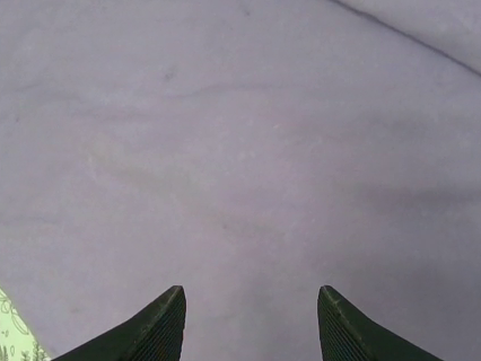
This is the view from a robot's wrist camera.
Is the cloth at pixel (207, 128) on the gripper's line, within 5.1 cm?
Yes.
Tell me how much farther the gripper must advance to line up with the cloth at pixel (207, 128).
132 mm.
